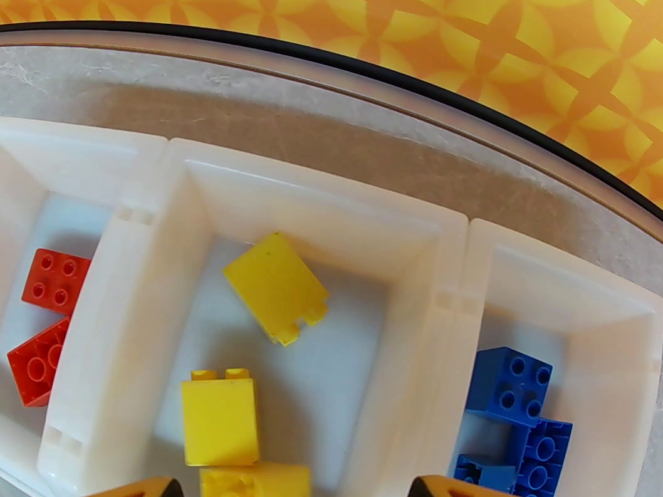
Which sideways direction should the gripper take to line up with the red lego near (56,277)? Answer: left
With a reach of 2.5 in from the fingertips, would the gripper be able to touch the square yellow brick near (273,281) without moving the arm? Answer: no
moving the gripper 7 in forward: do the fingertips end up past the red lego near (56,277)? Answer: yes
